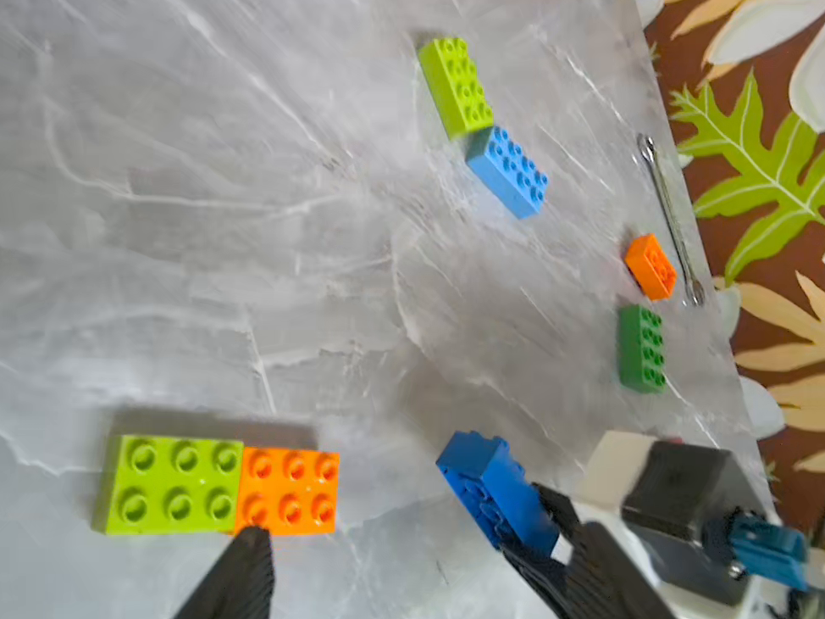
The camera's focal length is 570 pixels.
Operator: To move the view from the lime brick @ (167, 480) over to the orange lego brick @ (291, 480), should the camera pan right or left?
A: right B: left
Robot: A: right
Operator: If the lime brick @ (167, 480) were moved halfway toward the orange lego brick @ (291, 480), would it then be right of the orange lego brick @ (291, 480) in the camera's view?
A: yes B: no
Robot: B: no
